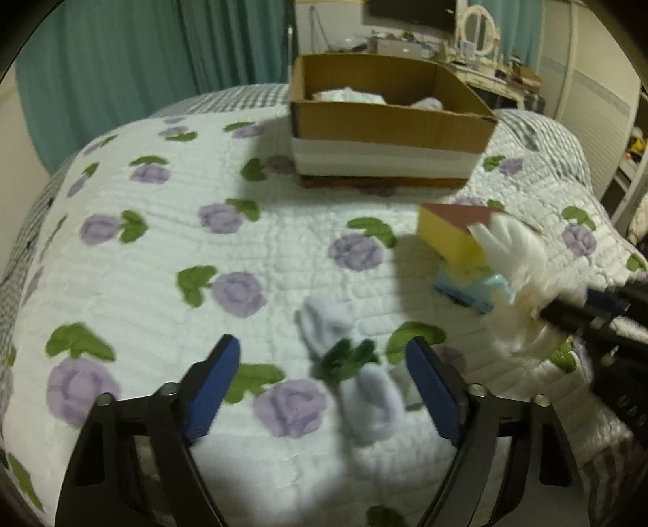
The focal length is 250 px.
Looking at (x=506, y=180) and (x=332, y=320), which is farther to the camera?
(x=506, y=180)

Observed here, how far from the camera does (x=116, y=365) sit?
0.100 m

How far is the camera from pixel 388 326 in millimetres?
179

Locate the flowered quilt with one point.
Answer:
[162, 260]

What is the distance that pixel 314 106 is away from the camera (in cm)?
18.1

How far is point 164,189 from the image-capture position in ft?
0.717

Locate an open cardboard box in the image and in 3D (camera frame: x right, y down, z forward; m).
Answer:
[389,122], at (0.062, -0.137, 0.192)

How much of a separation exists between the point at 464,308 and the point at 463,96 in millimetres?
274

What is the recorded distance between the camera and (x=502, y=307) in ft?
0.406

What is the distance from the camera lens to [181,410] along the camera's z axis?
0.202 ft

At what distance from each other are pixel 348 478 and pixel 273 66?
2361 mm

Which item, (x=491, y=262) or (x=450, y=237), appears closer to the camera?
(x=491, y=262)

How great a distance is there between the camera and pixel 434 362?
8.7cm

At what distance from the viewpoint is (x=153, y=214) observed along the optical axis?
0.631 ft

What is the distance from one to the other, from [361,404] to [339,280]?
101 millimetres

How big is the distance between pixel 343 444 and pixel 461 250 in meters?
0.144

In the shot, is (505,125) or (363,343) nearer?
(363,343)

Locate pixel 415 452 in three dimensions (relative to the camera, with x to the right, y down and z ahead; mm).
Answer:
(60, 114, 120)

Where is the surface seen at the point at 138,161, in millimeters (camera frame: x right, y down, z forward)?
(-228, -138, 226)
